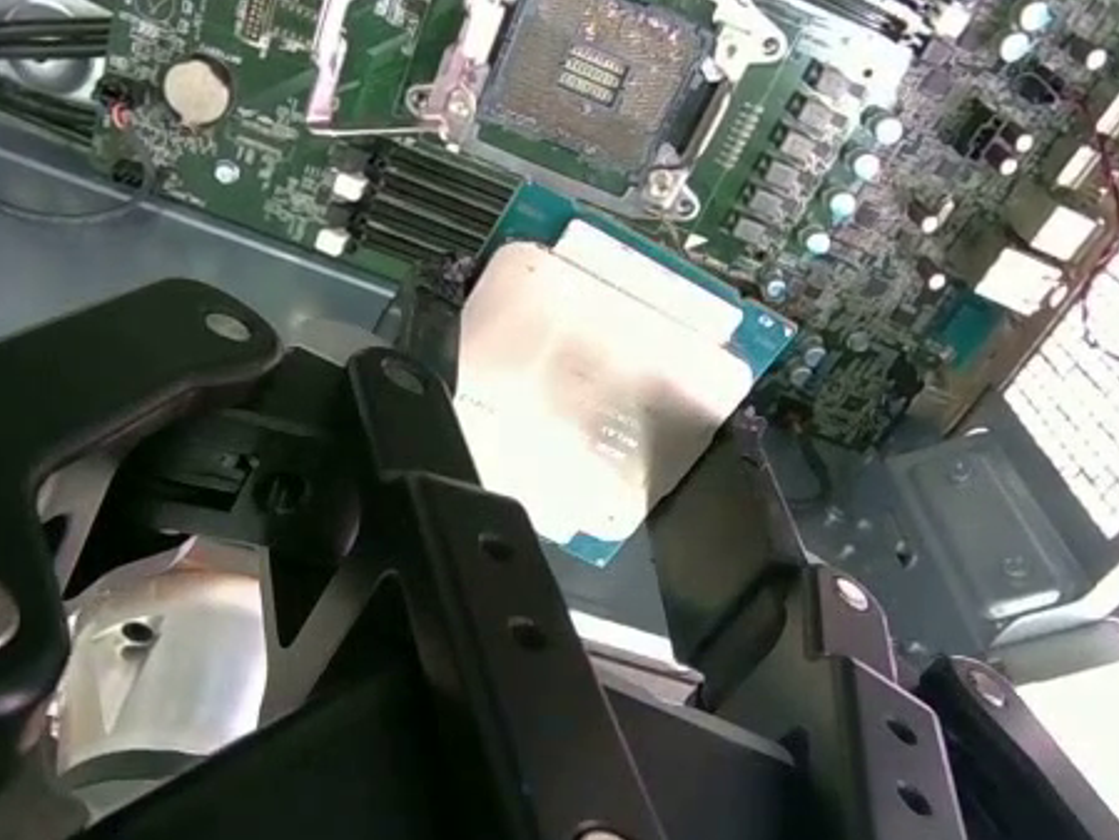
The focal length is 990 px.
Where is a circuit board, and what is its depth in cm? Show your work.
Location: (743, 56)
Endpoints: (98, 153), (1040, 153)
Size in the image = 1040 - 98 = 942 px
True size ≈ 30.5 cm
Distance = focal length × true size / size in the image = 990 × 30.5 / 942 = 32.1 cm
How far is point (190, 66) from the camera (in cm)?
30.3
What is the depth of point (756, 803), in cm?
8.4
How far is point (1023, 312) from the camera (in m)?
0.32
